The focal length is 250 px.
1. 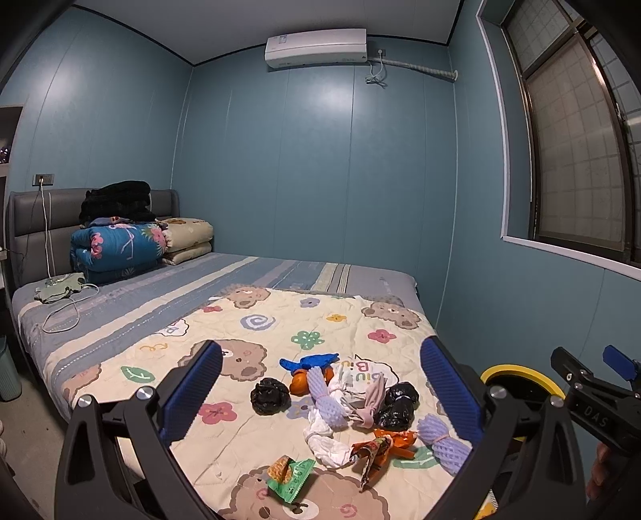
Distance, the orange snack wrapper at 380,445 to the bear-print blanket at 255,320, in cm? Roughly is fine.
About 60 cm
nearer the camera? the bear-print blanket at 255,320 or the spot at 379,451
The spot at 379,451
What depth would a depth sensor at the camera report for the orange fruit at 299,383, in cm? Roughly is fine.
About 49 cm
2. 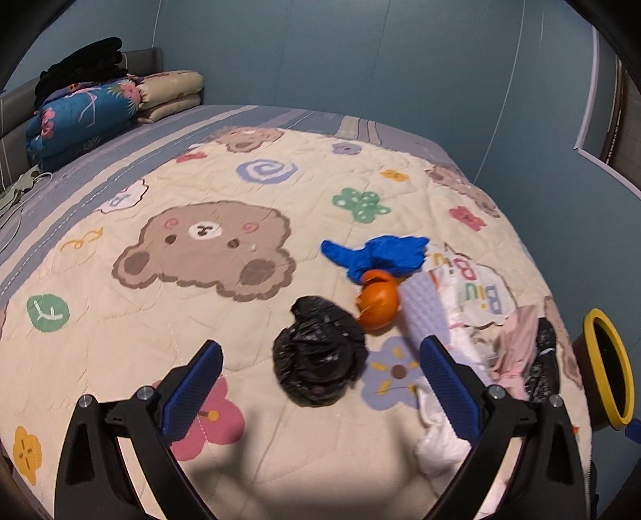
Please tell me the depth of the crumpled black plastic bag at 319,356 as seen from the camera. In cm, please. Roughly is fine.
About 16 cm
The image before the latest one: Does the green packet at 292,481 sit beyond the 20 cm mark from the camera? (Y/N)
Y
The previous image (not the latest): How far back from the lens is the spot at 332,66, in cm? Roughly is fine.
About 161 cm
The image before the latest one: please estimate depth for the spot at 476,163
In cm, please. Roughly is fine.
About 122 cm
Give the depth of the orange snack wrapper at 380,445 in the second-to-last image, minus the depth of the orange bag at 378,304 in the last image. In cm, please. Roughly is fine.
5 cm
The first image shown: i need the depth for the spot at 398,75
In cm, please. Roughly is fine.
About 151 cm
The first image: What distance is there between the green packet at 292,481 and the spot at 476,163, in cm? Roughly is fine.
About 171 cm
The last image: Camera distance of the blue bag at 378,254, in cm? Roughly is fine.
About 27 cm
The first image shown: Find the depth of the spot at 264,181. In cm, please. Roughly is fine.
About 197 cm
